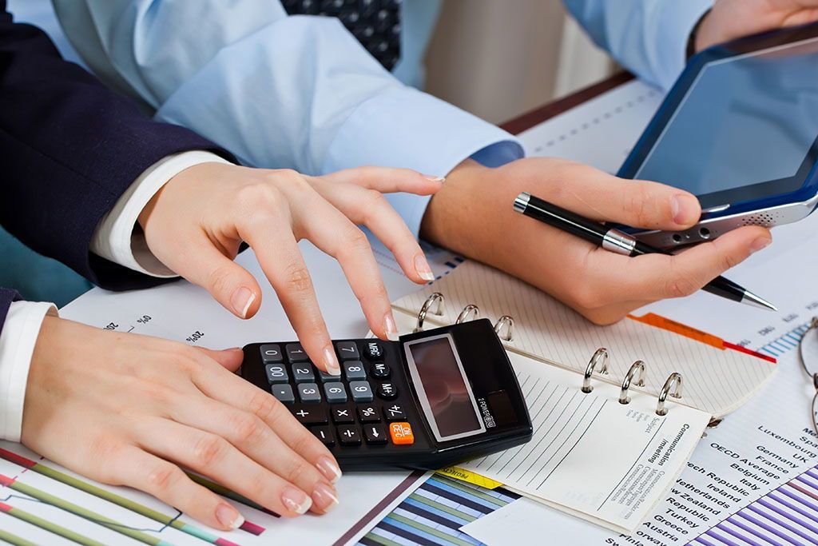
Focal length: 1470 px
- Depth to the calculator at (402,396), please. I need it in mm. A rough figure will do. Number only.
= 685
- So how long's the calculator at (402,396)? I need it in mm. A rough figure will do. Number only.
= 132
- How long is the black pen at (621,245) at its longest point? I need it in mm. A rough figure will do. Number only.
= 151
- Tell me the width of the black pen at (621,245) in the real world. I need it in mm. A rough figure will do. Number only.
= 11
